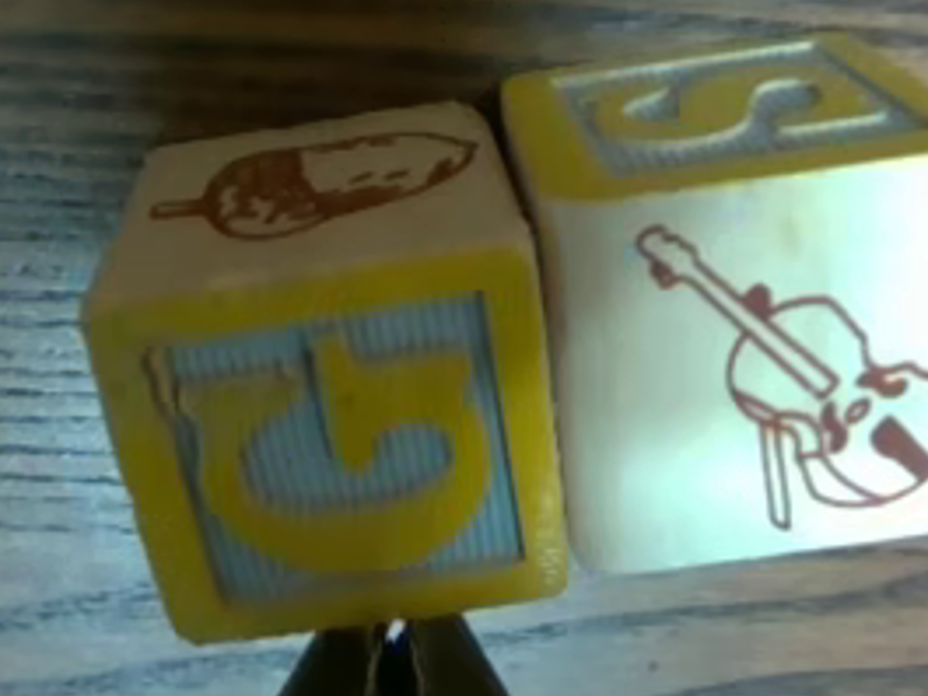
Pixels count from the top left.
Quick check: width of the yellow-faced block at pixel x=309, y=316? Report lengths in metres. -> Just about 0.029 metres.
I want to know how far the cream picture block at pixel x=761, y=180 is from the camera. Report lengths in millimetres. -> Around 71 millimetres.
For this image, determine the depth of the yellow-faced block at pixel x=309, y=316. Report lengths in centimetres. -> Looks like 7.3 centimetres.
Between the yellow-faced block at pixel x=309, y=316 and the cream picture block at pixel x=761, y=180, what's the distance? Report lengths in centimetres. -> It's about 3.0 centimetres.
